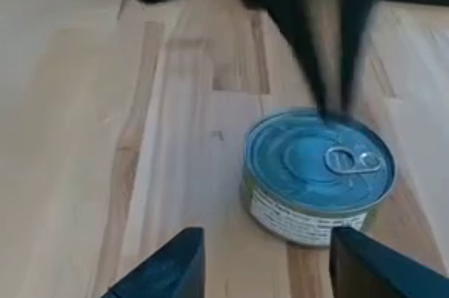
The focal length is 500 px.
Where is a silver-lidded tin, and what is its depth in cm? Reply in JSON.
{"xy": [319, 177], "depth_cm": 26.1}
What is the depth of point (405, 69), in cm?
41.8
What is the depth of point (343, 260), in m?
0.096
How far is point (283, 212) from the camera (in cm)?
25.8
